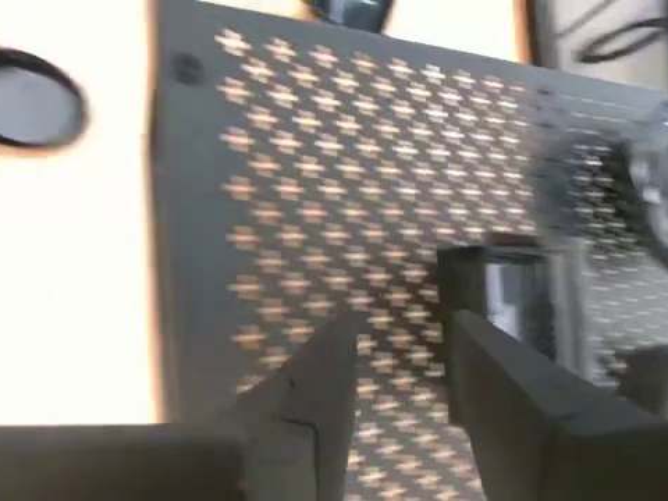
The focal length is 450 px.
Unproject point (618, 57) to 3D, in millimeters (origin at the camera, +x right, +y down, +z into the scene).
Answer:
(1137, -771, 1713)

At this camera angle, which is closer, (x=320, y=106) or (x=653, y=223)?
(x=320, y=106)

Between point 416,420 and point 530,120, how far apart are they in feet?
0.46

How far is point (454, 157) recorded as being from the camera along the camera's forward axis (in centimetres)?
18.0

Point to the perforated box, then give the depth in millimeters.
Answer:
(341,181), 159 millimeters

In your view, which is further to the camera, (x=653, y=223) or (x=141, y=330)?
(x=141, y=330)

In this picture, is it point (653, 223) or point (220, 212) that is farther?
point (653, 223)

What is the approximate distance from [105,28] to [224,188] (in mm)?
182

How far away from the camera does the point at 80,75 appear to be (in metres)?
0.25

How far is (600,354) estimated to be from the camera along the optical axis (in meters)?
0.21

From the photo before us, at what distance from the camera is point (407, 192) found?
17.0 cm

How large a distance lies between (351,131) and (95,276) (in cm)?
17.1

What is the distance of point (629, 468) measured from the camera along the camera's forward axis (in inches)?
1.77

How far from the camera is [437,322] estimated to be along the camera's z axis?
0.565 feet

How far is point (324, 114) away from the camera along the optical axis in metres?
0.16

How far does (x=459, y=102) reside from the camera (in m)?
0.18

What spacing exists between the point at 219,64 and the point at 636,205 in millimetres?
185

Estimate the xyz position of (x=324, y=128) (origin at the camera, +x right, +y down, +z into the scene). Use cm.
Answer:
(-0.3, -4.2, 15.8)
